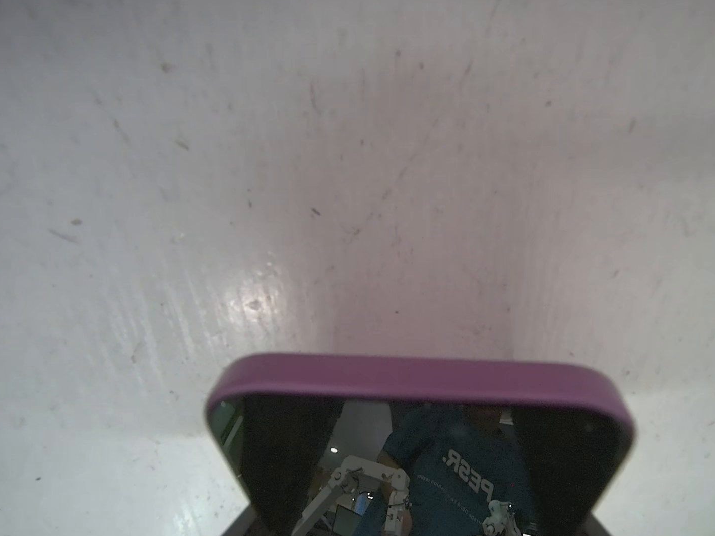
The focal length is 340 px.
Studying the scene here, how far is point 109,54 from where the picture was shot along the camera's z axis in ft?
0.257

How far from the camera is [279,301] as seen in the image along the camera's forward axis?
0.093m

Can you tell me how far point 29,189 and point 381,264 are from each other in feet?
0.258

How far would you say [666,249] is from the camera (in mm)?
85

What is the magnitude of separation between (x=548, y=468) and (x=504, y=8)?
9.0cm

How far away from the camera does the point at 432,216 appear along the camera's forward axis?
85mm

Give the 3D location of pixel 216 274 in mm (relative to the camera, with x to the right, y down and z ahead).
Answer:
(-34, 3, 92)

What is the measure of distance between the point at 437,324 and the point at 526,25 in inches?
2.65

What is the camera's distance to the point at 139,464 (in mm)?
114

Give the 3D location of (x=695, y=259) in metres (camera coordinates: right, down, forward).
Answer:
(0.096, -0.003, 0.086)

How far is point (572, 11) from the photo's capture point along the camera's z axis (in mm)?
71

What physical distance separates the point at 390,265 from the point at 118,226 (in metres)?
0.064

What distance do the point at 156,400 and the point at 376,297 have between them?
72mm

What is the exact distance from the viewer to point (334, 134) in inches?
3.17

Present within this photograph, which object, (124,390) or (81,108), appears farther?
(124,390)

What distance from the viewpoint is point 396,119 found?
3.11 inches

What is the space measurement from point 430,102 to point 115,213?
75mm

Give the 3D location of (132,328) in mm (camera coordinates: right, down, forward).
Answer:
(-58, 16, 97)

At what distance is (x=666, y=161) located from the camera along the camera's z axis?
0.079 m

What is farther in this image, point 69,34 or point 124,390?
point 124,390

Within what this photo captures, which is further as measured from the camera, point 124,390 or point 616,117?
point 124,390
